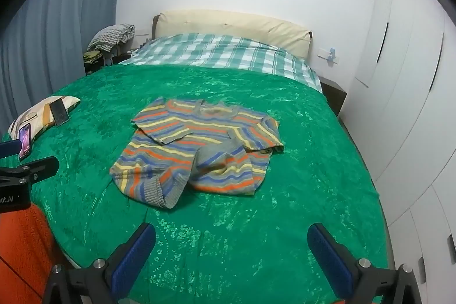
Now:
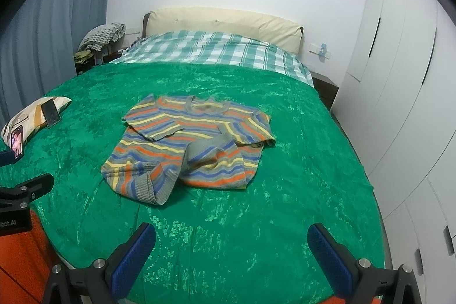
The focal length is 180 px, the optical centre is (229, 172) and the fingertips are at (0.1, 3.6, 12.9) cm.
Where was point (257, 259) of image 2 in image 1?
[263, 264]
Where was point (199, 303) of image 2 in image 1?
out of view
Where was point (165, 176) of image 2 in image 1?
[174, 180]
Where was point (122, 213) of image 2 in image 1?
[130, 215]
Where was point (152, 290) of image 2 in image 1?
[158, 292]
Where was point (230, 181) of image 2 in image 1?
[238, 186]
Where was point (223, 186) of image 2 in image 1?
[231, 191]
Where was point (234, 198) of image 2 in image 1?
[242, 204]
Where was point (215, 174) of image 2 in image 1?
[223, 179]
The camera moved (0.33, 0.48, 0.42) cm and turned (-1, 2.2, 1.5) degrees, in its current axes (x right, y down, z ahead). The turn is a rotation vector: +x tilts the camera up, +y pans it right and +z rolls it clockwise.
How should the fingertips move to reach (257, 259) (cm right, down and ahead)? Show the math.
In image 1: (263, 264)
Lens distortion: too large to triangulate
Depth by eye ≈ 26.7 cm
Right of the camera ≈ 4.6 cm
Down from the camera ≈ 14.3 cm
Offset = (right, down, depth) - fingertips = (4.6, 14.3, 26.7) - (0.1, 3.6, 12.9) = (4.5, 10.7, 13.8) cm
Between the fingers? no
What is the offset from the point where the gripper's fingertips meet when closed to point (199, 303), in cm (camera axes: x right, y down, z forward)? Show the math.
In image 1: out of view, so can't triangulate
Depth by eye ≈ 21.2 cm
Right of the camera ≈ -4.6 cm
Down from the camera ≈ 19.6 cm
Offset = (right, down, depth) - fingertips = (-4.6, 19.6, 21.2) - (0.1, 3.6, 12.9) = (-4.7, 16.0, 8.3) cm
Between the fingers? no
